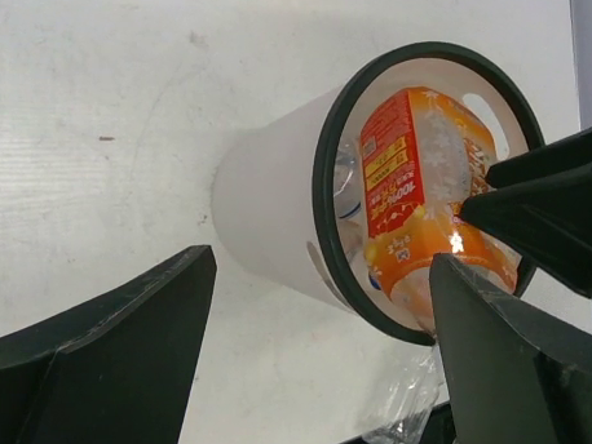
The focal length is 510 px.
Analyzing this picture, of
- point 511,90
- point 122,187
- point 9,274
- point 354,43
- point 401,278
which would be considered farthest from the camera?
point 354,43

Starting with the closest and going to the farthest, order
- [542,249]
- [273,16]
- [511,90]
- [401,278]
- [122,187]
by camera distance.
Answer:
[542,249]
[401,278]
[511,90]
[122,187]
[273,16]

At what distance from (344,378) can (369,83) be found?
1.248ft

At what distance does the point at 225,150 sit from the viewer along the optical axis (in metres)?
0.508

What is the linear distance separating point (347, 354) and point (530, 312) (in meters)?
0.499

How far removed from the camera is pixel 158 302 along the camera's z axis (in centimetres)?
10.9

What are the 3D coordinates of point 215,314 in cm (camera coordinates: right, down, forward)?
(-7.7, 8.9, 50.5)

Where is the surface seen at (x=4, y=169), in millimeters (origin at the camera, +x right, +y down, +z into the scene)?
(-234, -42, 424)

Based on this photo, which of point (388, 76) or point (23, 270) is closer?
point (388, 76)

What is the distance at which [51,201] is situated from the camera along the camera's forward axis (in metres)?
0.440

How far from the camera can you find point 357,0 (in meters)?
0.579

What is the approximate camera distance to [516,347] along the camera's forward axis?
0.259 ft

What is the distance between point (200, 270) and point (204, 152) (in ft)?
1.217

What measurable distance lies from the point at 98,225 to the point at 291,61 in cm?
25.6

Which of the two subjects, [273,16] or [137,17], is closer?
[137,17]

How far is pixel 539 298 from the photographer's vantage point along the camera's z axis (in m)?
0.733

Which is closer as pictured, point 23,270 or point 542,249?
point 542,249

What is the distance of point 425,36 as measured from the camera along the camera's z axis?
62.8 cm

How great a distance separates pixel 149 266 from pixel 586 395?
0.453 meters

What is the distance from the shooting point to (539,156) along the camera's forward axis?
11.40 inches

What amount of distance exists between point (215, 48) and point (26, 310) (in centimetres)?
28.9

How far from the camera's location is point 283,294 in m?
0.539

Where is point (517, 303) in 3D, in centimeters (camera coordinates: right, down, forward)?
(4.3, 1.6, 9.6)
